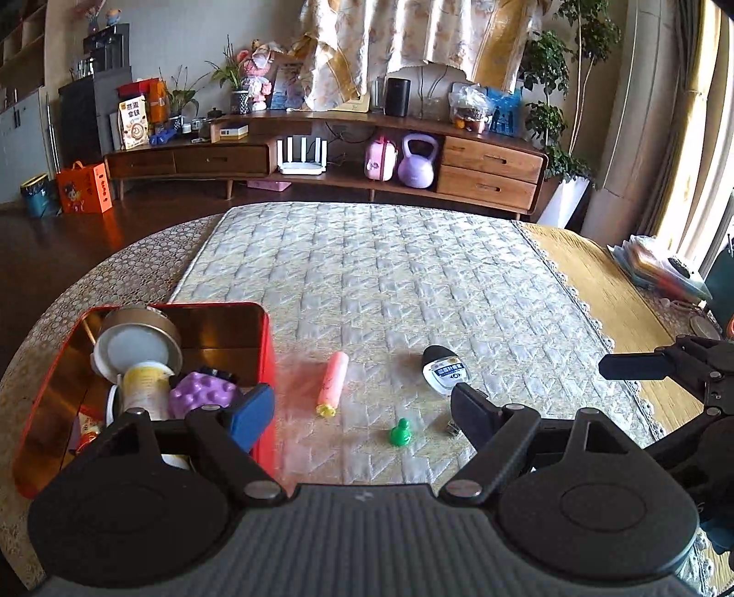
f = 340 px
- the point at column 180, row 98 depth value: 1.61 metres.
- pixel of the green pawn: column 401, row 433
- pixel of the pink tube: column 332, row 382
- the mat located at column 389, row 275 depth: 0.42 metres.
